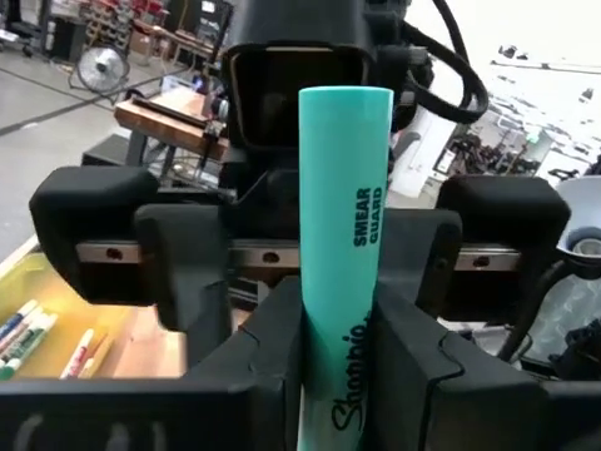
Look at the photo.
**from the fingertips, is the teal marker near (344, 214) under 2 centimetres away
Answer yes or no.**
No

